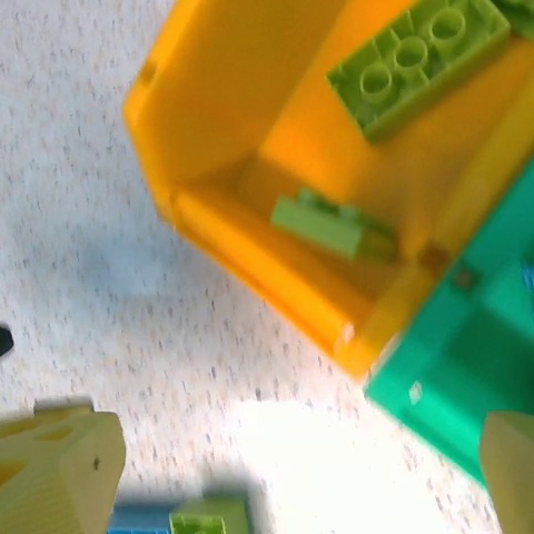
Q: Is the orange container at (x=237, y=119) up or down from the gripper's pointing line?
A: up
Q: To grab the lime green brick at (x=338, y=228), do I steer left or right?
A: right
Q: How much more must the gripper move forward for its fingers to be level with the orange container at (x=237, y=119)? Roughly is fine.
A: 13 cm
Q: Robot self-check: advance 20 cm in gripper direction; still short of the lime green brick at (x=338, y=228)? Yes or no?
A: no
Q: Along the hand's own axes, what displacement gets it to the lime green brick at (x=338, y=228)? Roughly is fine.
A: right: 1 cm, then up: 2 cm, then forward: 6 cm
